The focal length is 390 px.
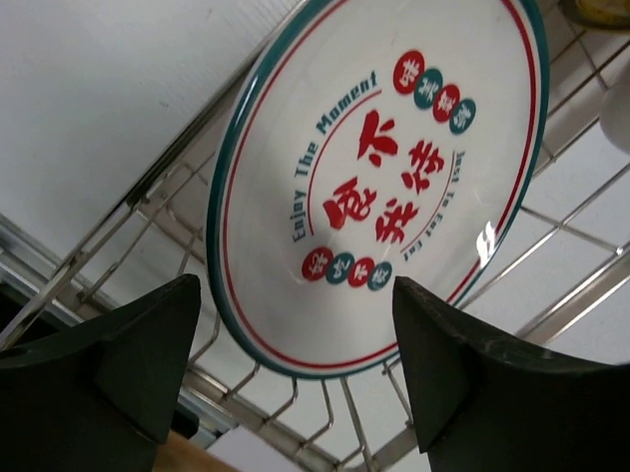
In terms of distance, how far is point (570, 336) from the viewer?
379mm

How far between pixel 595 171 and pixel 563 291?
11.1 cm

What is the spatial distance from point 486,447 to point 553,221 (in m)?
0.312

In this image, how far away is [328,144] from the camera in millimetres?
161

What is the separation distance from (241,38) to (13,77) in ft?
0.460

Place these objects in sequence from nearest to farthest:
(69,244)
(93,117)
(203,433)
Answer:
(93,117)
(69,244)
(203,433)

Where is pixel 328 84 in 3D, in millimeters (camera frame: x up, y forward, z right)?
(56, 145, 5)

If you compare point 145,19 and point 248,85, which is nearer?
point 248,85

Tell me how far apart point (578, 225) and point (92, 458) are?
377mm

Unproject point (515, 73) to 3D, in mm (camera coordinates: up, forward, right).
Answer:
(80, 193, 98)

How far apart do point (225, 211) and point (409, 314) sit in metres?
0.069

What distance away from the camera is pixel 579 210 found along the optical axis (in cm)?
32.2

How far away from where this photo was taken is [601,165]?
31.8 cm

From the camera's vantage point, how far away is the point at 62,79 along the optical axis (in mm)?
238

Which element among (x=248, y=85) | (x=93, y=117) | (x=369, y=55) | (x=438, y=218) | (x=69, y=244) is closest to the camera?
(x=248, y=85)

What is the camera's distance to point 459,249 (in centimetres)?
24.1

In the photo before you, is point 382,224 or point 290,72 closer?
point 290,72

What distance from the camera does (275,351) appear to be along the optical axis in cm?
17.6

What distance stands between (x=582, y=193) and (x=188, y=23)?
325mm

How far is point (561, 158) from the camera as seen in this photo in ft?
1.018

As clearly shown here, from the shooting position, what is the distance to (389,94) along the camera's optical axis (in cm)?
16.8

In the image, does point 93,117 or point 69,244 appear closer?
point 93,117

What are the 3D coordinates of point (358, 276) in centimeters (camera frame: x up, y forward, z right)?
(-2.2, 20.9, 2.3)
